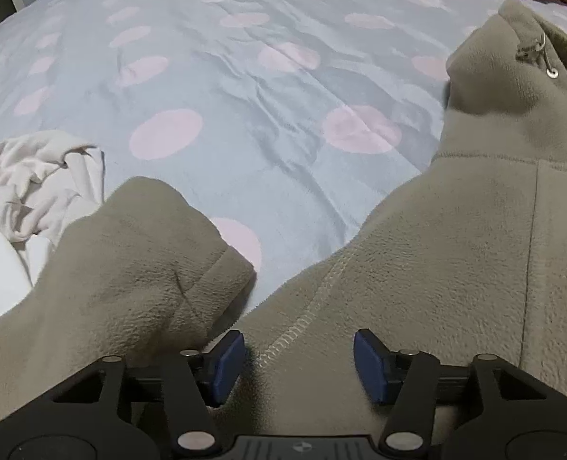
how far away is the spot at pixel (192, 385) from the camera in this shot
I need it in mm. 80 millimetres.
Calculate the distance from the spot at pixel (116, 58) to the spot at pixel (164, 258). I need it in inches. 16.4 inches.
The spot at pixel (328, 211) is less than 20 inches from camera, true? Yep.
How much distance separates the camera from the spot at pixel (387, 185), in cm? 26.7 centimetres.
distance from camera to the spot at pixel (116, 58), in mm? 424 millimetres.
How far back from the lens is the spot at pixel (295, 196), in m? 0.264 metres.
